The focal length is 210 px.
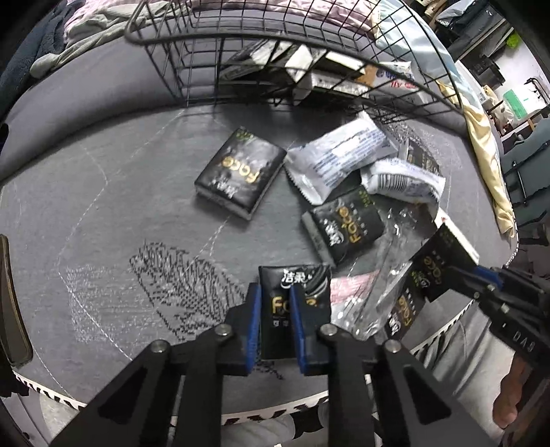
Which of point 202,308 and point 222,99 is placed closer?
point 202,308

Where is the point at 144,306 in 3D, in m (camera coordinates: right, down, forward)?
(-0.098, 0.059, 0.133)

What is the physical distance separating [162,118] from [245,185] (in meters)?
0.121

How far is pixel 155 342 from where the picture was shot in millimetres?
65

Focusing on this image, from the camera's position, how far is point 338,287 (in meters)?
0.167

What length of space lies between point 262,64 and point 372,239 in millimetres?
164

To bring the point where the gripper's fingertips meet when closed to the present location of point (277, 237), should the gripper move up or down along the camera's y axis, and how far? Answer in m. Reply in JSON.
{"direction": "up", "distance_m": 0.028}

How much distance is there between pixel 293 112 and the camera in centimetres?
19.9

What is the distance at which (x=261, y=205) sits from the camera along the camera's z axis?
17.0 centimetres

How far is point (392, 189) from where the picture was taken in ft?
0.584

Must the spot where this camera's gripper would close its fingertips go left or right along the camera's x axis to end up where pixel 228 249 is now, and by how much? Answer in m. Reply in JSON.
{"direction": "left", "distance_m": 0.033}

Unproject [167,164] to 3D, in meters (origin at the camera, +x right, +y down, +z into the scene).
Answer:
(-0.091, -0.056, 0.161)

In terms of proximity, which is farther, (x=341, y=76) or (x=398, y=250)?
(x=398, y=250)

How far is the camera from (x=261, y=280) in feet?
0.424

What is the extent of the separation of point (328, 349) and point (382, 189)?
6.40 inches

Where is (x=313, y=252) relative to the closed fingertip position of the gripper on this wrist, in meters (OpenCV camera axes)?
(0.033, -0.016, 0.039)

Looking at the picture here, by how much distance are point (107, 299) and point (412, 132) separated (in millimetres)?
418

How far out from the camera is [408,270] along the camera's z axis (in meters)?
0.176

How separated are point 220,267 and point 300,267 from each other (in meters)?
0.060

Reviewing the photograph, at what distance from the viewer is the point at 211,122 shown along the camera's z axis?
0.583 feet

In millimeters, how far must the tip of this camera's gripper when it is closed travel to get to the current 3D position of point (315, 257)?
54

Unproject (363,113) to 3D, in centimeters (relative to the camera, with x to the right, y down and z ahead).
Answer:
(9.5, -12.1, 18.2)

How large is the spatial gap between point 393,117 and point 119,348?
413 mm

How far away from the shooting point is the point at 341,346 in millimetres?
66

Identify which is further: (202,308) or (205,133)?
(205,133)
